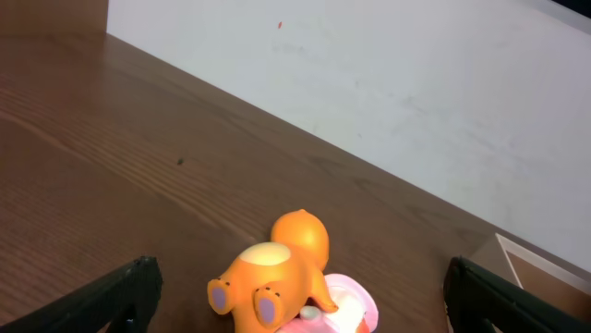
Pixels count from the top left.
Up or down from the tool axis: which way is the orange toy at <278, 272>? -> down
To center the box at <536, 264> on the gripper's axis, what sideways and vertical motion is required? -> 259 mm right / 164 mm down
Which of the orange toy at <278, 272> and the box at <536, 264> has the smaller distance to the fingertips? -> orange toy
